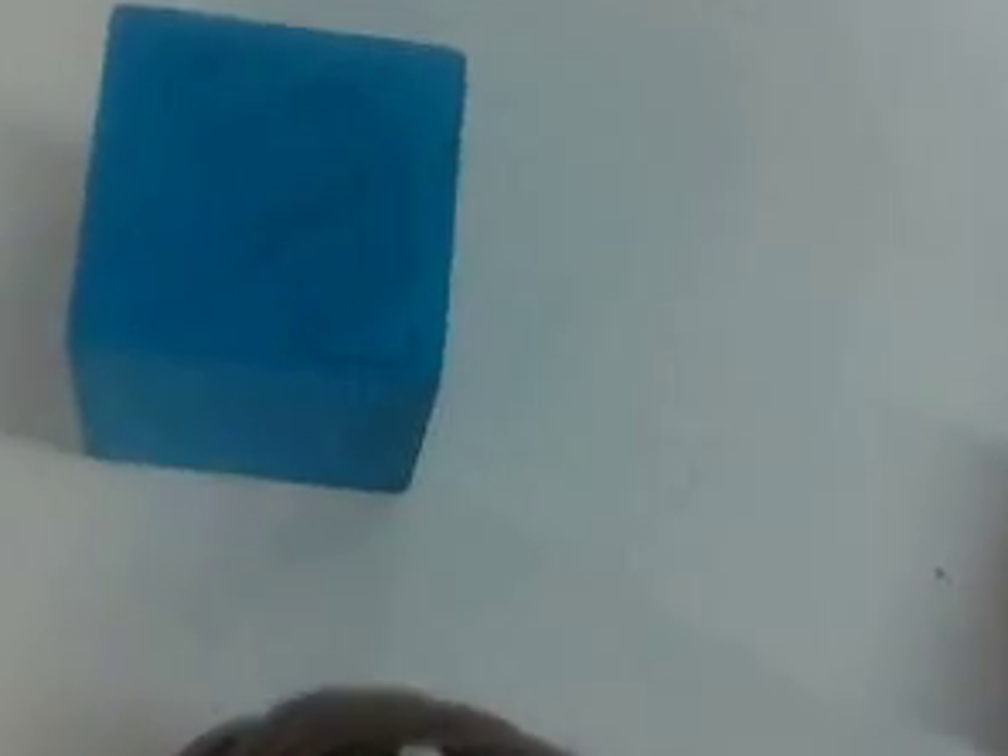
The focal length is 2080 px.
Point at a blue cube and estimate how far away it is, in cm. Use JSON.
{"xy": [274, 165], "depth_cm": 27.5}
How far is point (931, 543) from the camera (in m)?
0.325
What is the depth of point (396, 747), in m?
0.239
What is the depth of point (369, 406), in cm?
27.9
